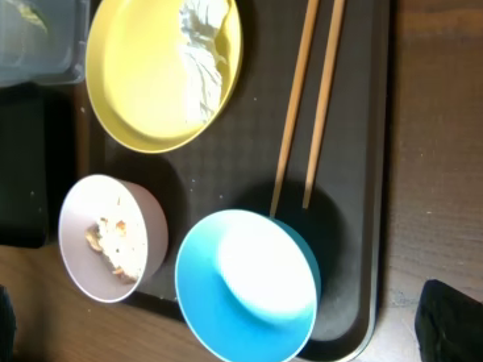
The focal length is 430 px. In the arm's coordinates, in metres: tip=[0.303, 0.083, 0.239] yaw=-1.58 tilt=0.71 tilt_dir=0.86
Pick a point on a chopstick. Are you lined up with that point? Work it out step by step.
Chopstick: pixel (332, 62)
Spot straight below the gripper: (398, 216)
Offset right in the image ~ -0.046 m
Offset up in the image ~ 0.113 m
Image right, in the arm's axes = (cos(yaw), sin(yaw)) = (cos(-1.58), sin(-1.58)) = (-0.009, -1.000)
Image up, in the arm's axes = (-sin(yaw), cos(yaw)) = (1.000, -0.009)
Move = offset right * image right + offset up * image up = -0.046 * (-0.009, -1.000) + 0.113 * (1.000, -0.009) = (0.113, 0.045) m
Target = tip + move = (0.303, 0.083) + (0.113, 0.045) = (0.416, 0.128) m
Distance to move = sqrt(0.113**2 + 0.045**2) = 0.122 m
Lined up (within 0.02 m)? 0.122 >= 0.02, so no
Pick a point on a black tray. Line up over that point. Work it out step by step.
Black tray: pixel (208, 178)
Spot straight below the gripper: (398, 216)
Offset right in the image ~ -0.159 m
Offset up in the image ~ 0.024 m
Image right, in the arm's axes = (cos(yaw), sin(yaw)) = (cos(-1.58), sin(-1.58)) = (-0.009, -1.000)
Image up, in the arm's axes = (-sin(yaw), cos(yaw)) = (1.000, -0.009)
Move = offset right * image right + offset up * image up = -0.159 * (-0.009, -1.000) + 0.024 * (1.000, -0.009) = (0.025, 0.159) m
Target = tip + move = (0.303, 0.083) + (0.025, 0.159) = (0.328, 0.242) m
Distance to move = sqrt(0.025**2 + 0.159**2) = 0.161 m
Lined up before moving (within 0.02 m)? 0.161 >= 0.02, so no
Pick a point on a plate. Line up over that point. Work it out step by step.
Plate: pixel (133, 65)
Spot straight below the gripper: (398, 216)
Offset right in the image ~ -0.246 m
Offset up in the image ~ 0.136 m
Image right, in the arm's axes = (cos(yaw), sin(yaw)) = (cos(-1.58), sin(-1.58)) = (-0.009, -1.000)
Image up, in the arm's axes = (-sin(yaw), cos(yaw)) = (1.000, -0.009)
Move = offset right * image right + offset up * image up = -0.246 * (-0.009, -1.000) + 0.136 * (1.000, -0.009) = (0.138, 0.245) m
Target = tip + move = (0.303, 0.083) + (0.138, 0.245) = (0.441, 0.328) m
Distance to move = sqrt(0.138**2 + 0.245**2) = 0.281 m
Lined up before moving (within 0.02 m)? 0.281 >= 0.02, so no
